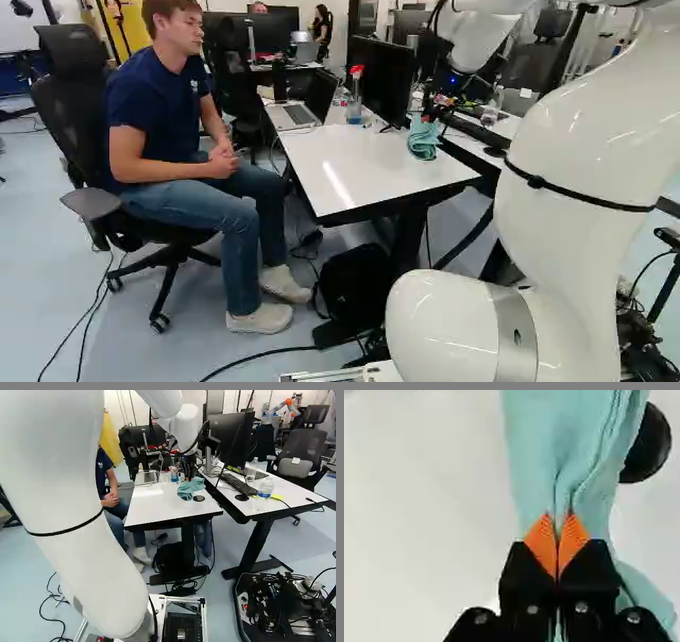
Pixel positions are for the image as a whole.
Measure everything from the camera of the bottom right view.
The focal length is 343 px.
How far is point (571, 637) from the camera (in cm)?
11.7
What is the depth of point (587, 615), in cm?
12.5
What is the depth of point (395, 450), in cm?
46.5
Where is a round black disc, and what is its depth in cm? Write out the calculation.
Position in the image: (650, 446)
Opposite edges: (637, 482), (663, 413)
Size in the image = sqrt((663 - 637)^2 + (482 - 413)^2) = 74 px
Real size ≈ 7.3 cm
Distance from the camera = focal length * real size / size in the image = 343 * 7.3 / 74 = 33.8 cm
